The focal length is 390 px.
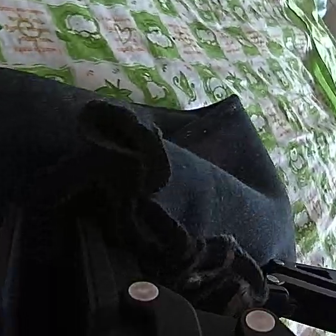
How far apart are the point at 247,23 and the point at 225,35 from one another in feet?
0.272

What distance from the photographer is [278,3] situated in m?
0.574

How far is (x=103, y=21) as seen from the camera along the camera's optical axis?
24.6cm

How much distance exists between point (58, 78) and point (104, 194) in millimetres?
108

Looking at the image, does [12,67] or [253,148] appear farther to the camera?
[253,148]

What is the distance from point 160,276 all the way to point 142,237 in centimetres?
1.3

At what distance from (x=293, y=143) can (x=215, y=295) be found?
0.937 ft

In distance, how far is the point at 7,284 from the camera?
0.077 metres

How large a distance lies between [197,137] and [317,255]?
20.2 centimetres

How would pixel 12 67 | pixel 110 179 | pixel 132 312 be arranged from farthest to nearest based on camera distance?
pixel 12 67
pixel 110 179
pixel 132 312

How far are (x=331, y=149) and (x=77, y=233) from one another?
0.414m

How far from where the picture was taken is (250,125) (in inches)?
9.37

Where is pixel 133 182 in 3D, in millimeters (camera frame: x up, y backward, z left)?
(-4, -109, 10)

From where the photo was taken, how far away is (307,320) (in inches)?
7.16

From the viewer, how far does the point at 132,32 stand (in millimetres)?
264

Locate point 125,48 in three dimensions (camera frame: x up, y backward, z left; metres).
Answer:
(0.080, -0.252, 0.027)

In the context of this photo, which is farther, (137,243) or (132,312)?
(137,243)

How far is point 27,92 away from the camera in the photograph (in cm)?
12.9

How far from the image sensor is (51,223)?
104 mm

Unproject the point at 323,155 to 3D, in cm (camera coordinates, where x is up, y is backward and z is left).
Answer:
(0.9, -42.5, -18.4)

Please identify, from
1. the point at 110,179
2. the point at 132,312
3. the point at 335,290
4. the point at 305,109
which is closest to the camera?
the point at 132,312

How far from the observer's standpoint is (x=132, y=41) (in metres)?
0.260
